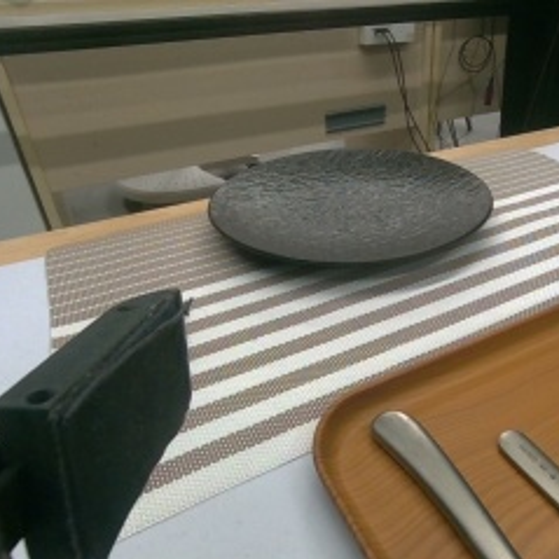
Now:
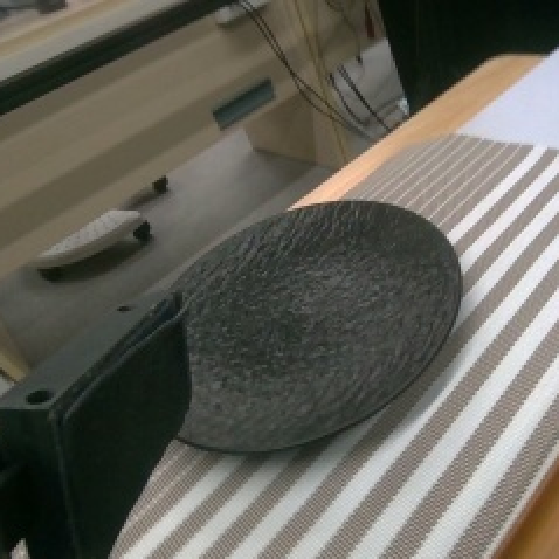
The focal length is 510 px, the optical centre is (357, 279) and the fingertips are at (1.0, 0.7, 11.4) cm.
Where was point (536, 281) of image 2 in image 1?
[547, 245]
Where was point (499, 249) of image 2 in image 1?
[527, 220]
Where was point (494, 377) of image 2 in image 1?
[485, 286]
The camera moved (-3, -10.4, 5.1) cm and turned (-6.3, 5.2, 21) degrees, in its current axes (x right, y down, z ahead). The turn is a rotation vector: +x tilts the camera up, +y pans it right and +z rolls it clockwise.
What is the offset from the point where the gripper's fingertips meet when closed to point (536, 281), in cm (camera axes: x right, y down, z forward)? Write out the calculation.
Same point in image 1: (547, 245)
Lens distortion: small
With the camera's turn undone = (547, 245) rotated by (6.3, -5.2, -21) degrees = (466, 133)
Disparity in y = 133 - 281 = -148 px
Pixels from centre = 133 - 279 = -146 px
Depth = (focal length × move down - pixels from centre × move ahead) / disparity = (510 × (-10.4) - (-146) × 5.1) / (-148) = (-5304 - (-744.6)) / (-148) = -4559.4 / (-148) = 30.8 cm
Right of the camera = (x - centre x) × depth / focal length = (536 - 357) × 30.8 / 510 = 10.8 cm
Down from the camera = (y - centre y) × depth / focal length = (281 - 279) × 30.8 / 510 = 0.1 cm
From the fingertips = (right, down, depth) - fingertips = (10.8, 0.1, 30.8) - (1.0, 0.7, 11.4) = (9.8, -0.6, 19.4) cm
Between the fingers? no
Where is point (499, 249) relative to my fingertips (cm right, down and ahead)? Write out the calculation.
Same point in image 1: (527, 220)
Lens distortion: small
With the camera's turn undone = (527, 220) rotated by (6.3, -5.2, -21) degrees = (439, 116)
Disparity in y = 116 - 249 = -133 px
Pixels from centre = 116 - 279 = -163 px
Depth = (focal length × move down - pixels from centre × move ahead) / disparity = (510 × (-10.4) - (-163) × 5.1) / (-133) = (-5304 - (-831.3)) / (-133) = -4472.7 / (-133) = 33.6 cm
Right of the camera = (x - centre x) × depth / focal length = (499 - 357) × 33.6 / 510 = 9.4 cm
Down from the camera = (y - centre y) × depth / focal length = (249 - 279) × 33.6 / 510 = -2.0 cm
From the fingertips = (right, down, depth) - fingertips = (9.4, -2.0, 33.6) - (1.0, 0.7, 11.4) = (8.4, -2.7, 22.2) cm
Between the fingers? no
